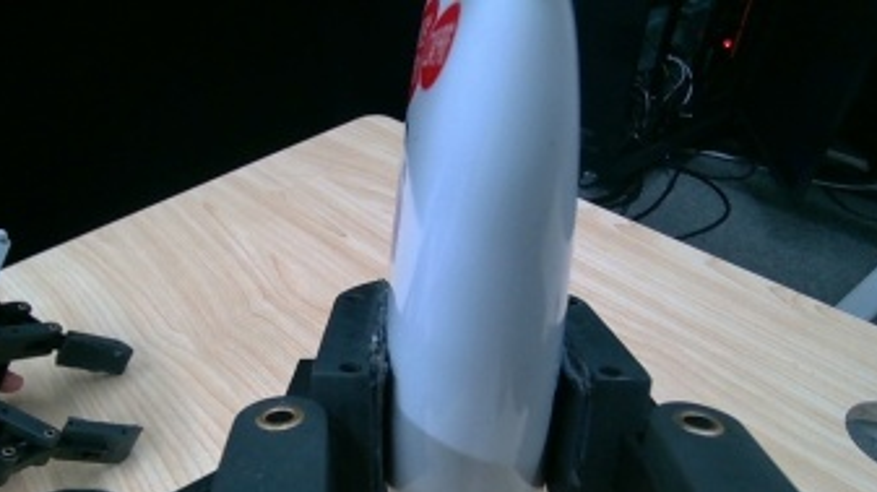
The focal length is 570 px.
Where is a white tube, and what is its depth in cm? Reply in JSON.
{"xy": [482, 253], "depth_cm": 6.5}
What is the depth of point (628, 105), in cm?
148.9
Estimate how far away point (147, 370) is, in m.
0.372
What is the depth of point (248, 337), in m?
0.389
